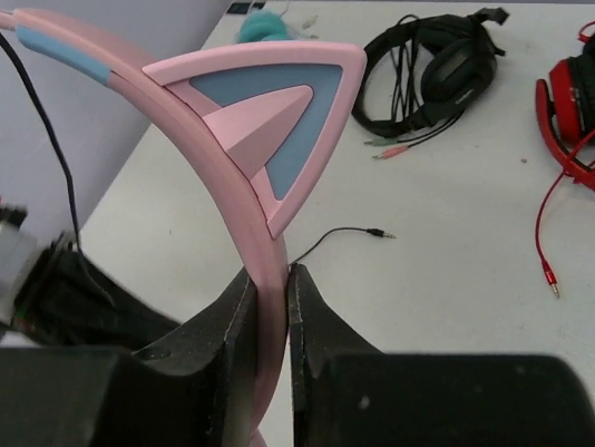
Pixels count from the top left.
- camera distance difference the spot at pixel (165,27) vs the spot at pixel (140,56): 78.0 cm
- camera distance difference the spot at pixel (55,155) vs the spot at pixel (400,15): 15.6 cm
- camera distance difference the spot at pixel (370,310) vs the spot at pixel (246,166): 37.9 cm
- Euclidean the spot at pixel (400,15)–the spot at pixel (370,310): 45.7 cm
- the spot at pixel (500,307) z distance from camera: 42.3 cm
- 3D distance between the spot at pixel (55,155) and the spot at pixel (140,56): 82.9 cm
